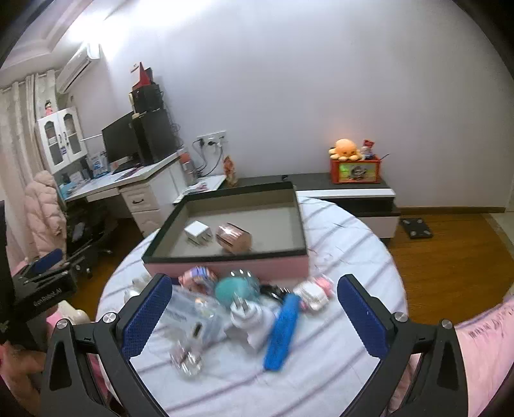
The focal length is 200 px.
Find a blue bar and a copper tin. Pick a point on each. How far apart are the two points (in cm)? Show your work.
Blue bar: pixel (283, 330), depth ≈ 20.4 cm
Copper tin: pixel (233, 238), depth ≈ 33.3 cm
Difference across the image ≈ 12.0 cm
Depth difference = 33.3 − 20.4 = 12.9 cm
Total distance = √(difference across the image² + depth difference²) = √(12.0² + 12.9²) = 17.6 cm
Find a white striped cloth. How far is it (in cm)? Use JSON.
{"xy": [347, 243], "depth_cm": 32.3}
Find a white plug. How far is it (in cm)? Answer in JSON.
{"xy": [249, 316], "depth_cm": 20.0}
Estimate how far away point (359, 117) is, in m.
1.087
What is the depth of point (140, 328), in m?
0.068
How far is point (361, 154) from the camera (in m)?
1.140
